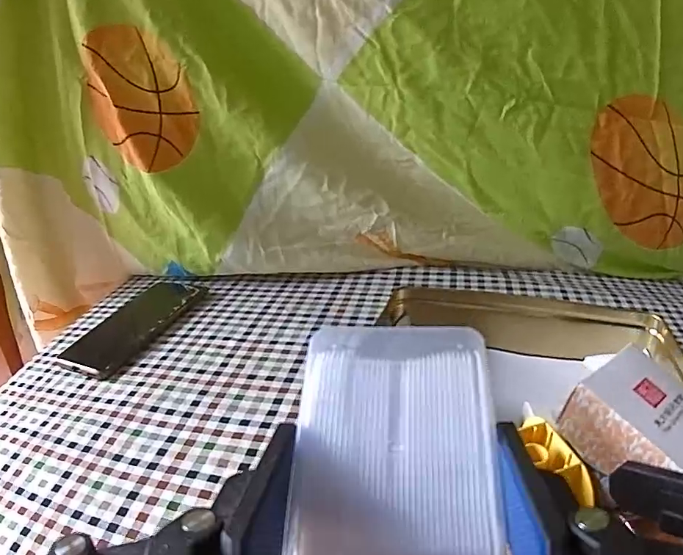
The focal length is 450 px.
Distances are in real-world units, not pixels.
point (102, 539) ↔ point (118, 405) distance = 5 inches
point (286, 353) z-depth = 13 inches
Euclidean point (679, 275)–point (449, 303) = 13 inches
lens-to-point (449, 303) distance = 12 inches
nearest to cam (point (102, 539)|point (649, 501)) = point (649, 501)
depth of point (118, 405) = 11 inches
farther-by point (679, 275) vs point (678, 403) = 11 inches
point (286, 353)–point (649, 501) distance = 11 inches
